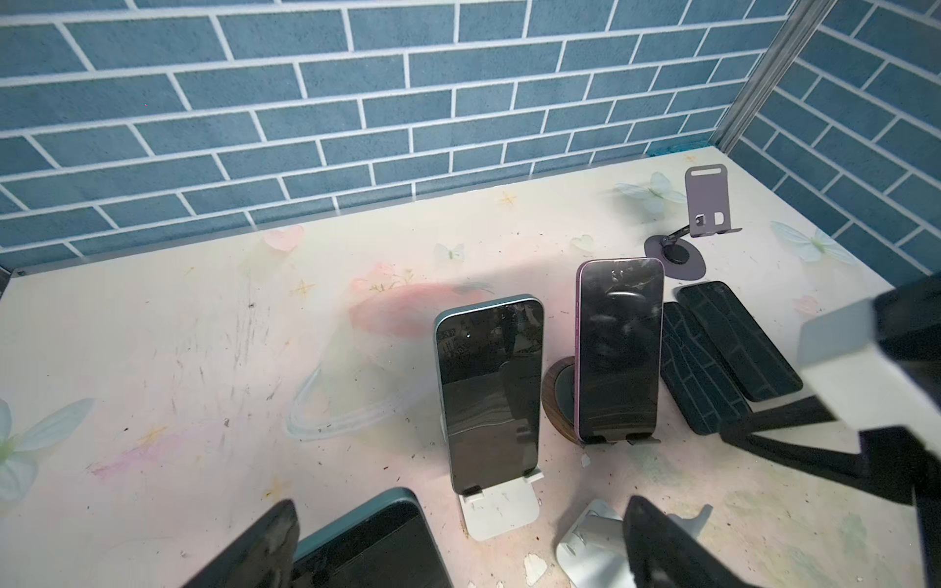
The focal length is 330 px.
1. Splitting the image with a vertical line between the dark phone @ (619,292) and the black phone @ (766,376), is the black phone @ (766,376) in the right or left part?
[A] right [B] left
A
2. A person facing toward the camera: which side of the dark phone @ (619,292) is the black phone @ (766,376) on for them, left or right?
[A] left [B] right
A
